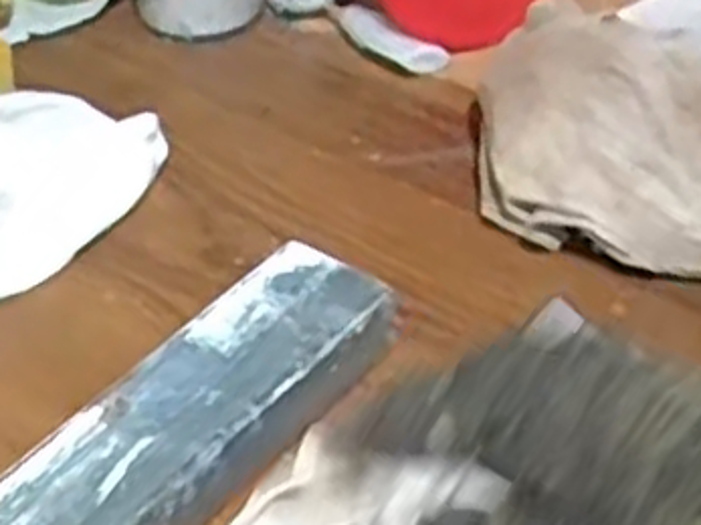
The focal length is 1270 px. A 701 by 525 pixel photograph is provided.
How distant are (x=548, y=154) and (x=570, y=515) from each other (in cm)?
28.3

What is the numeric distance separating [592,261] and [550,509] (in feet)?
0.852

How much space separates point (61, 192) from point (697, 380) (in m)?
0.345

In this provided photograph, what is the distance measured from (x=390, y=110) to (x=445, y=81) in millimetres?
39

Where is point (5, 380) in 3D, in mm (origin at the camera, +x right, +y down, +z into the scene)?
(-154, 53, 556)

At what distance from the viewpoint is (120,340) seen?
58.1 cm

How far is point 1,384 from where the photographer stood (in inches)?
21.78

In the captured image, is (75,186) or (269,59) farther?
(269,59)

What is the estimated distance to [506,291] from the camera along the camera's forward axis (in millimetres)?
606

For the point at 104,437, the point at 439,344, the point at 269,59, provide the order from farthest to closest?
the point at 269,59 → the point at 439,344 → the point at 104,437

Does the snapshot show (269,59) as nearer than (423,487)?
No

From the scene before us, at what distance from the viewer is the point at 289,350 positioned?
522mm

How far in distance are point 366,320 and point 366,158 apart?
17.7cm

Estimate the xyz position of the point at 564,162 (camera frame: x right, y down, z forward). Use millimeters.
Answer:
(100, -47, 622)

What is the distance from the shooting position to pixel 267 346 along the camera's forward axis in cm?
52.3

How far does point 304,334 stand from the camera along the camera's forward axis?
1.744ft

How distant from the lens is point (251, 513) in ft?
1.373

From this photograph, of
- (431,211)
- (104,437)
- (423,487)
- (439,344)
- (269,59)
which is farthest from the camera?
(269,59)

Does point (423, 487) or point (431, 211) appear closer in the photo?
point (423, 487)

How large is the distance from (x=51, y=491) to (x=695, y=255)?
0.319 m

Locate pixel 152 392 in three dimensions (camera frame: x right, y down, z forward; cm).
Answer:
(-7.9, 5.2, 50.3)

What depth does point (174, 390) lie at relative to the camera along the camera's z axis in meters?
0.504

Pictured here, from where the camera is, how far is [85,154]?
657 mm
